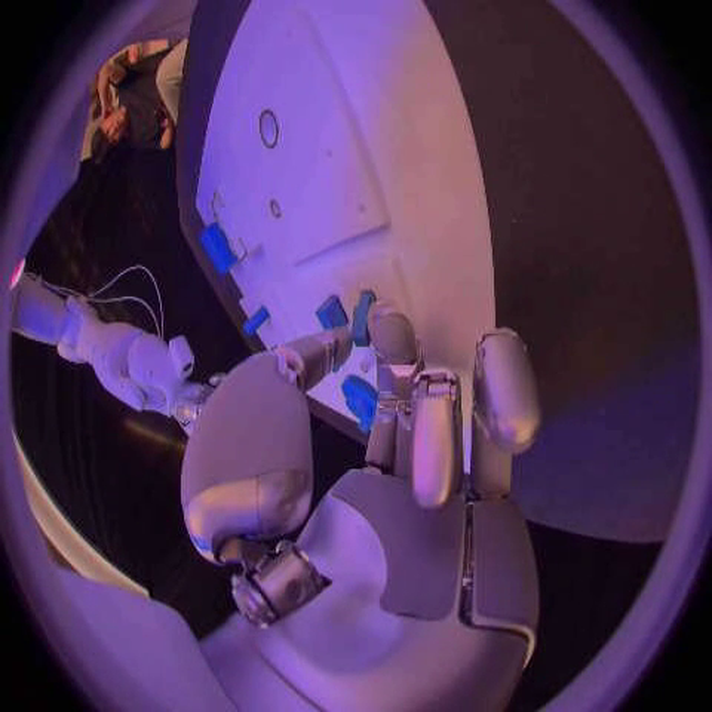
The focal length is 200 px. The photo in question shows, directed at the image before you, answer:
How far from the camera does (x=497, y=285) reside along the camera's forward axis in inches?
3.44

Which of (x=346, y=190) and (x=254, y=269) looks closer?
(x=346, y=190)

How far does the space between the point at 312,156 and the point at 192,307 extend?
0.640 m

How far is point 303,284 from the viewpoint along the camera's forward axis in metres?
0.184

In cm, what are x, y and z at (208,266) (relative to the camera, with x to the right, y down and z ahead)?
(-41.0, -19.6, 43.3)

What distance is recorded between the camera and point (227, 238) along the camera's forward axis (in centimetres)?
23.0

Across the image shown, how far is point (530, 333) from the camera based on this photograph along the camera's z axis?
0.087 metres

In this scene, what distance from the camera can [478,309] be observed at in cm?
10.0

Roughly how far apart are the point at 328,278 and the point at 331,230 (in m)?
0.040

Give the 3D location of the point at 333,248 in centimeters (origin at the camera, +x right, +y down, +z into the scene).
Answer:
(-1.9, -6.3, 13.8)

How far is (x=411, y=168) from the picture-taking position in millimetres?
78

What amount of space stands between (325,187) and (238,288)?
34.3cm

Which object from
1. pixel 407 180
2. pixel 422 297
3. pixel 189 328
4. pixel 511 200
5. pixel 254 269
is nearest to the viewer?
pixel 511 200

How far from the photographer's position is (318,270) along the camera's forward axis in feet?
0.526

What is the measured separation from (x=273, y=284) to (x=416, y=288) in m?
0.179

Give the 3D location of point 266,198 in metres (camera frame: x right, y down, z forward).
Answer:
(-0.077, -0.105, 0.137)

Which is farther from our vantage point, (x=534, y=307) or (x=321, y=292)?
(x=321, y=292)

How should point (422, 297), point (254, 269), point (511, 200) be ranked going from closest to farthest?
1. point (511, 200)
2. point (422, 297)
3. point (254, 269)

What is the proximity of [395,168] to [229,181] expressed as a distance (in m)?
0.181

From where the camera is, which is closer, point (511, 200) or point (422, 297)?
point (511, 200)

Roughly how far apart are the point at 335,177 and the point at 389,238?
1.65 inches

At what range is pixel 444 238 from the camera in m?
0.090

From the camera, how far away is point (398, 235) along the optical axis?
10.4 cm
